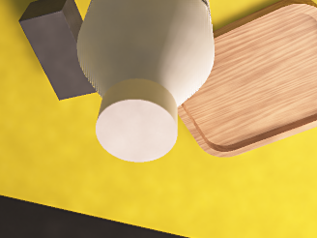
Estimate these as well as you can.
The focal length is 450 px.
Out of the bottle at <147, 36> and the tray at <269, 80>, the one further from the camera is the tray.
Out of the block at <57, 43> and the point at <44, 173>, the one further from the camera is the point at <44, 173>.
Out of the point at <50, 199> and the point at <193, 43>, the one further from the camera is the point at <50, 199>.
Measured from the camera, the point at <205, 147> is 398 millimetres away.
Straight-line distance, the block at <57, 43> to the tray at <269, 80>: 170 millimetres.
